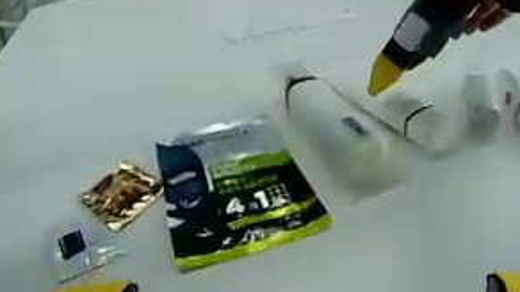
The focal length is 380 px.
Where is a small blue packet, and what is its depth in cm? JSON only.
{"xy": [70, 244], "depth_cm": 23.8}
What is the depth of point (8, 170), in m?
0.300
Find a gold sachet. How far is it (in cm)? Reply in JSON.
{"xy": [120, 194], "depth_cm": 28.7}
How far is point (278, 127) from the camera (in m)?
0.378
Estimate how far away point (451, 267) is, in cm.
23.6
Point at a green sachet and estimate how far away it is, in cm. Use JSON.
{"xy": [241, 194], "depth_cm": 29.4}
